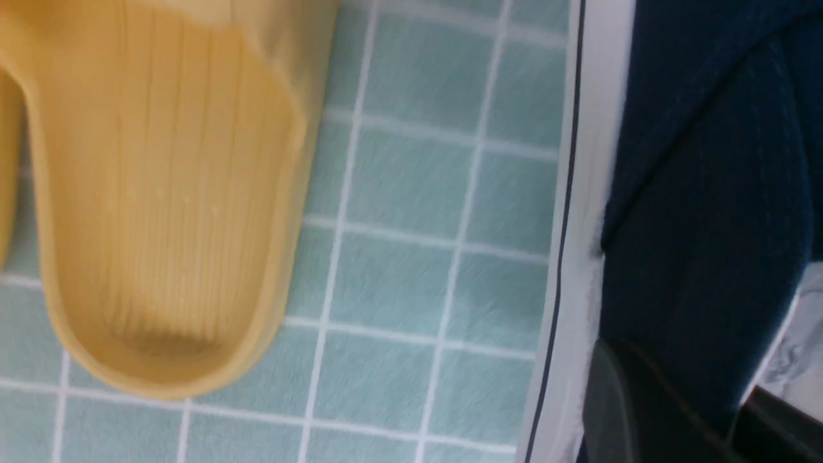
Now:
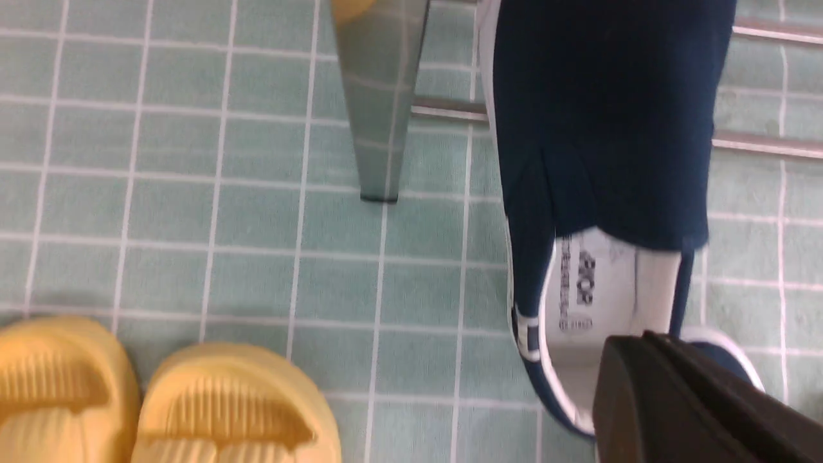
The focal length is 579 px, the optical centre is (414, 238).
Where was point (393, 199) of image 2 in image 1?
out of view
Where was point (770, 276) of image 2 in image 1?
out of view
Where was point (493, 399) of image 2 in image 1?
out of view
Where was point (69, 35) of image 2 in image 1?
out of view
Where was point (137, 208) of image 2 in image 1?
out of view
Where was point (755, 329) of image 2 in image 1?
out of view
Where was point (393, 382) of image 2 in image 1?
out of view
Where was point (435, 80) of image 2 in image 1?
out of view
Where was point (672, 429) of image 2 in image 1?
on the gripper
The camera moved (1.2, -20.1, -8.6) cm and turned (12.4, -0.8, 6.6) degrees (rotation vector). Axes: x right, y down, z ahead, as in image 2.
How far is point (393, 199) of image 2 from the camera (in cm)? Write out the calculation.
Match in image 1: out of view, so can't triangulate
Depth by eye ≈ 32.8 cm
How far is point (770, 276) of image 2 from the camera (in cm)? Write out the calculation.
Match in image 1: out of view, so can't triangulate
Depth by eye ≈ 34.4 cm
